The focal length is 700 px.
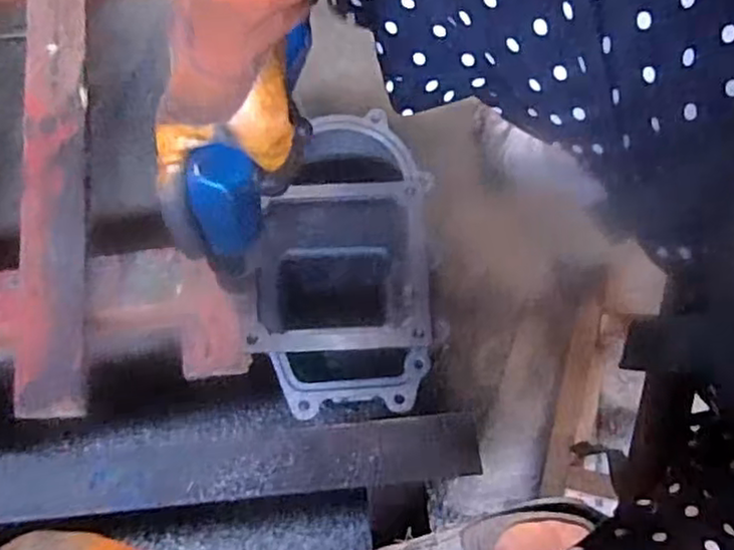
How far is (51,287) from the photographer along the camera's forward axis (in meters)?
0.62

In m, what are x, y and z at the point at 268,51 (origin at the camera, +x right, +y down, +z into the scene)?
(-0.049, -0.111, 0.346)

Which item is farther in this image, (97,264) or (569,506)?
(97,264)

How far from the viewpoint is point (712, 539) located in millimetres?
281

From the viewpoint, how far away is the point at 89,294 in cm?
63.0

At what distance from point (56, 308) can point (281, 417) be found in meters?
0.23

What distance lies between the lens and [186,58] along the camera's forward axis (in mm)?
346

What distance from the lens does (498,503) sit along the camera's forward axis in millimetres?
680

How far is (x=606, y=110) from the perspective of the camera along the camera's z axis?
0.39m

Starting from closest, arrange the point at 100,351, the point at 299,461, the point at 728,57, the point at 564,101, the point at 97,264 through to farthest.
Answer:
the point at 728,57, the point at 564,101, the point at 299,461, the point at 97,264, the point at 100,351

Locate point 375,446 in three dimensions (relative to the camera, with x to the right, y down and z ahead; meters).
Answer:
(0.006, 0.139, 0.565)

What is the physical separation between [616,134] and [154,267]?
42.2 cm

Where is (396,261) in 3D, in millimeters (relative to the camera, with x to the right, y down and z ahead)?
(25, -12, 612)

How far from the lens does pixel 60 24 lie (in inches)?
26.89

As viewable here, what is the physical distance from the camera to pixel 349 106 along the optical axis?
0.89 metres

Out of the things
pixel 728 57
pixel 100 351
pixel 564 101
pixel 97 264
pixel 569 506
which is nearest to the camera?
pixel 728 57

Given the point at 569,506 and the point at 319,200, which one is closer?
the point at 569,506

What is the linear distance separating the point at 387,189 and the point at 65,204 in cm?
29.3

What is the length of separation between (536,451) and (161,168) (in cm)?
48.1

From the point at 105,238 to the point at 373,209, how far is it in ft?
1.11

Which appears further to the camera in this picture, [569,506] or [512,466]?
[512,466]

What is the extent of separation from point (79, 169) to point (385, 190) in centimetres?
28.1

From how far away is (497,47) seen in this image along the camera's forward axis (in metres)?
0.40
